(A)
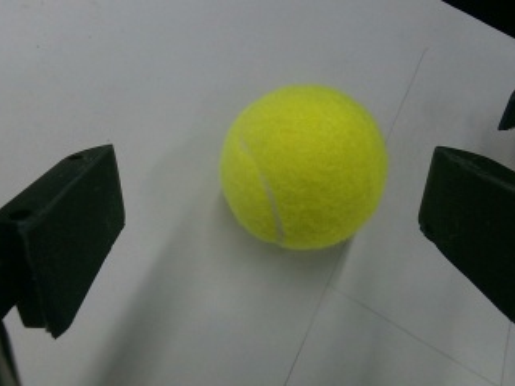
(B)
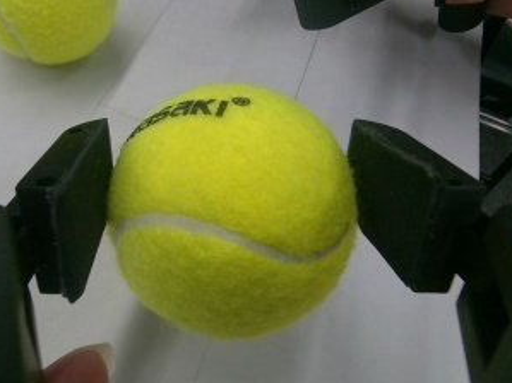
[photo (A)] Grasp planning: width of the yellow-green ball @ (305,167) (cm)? 6.2 cm
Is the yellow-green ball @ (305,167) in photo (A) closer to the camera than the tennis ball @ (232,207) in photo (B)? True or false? false
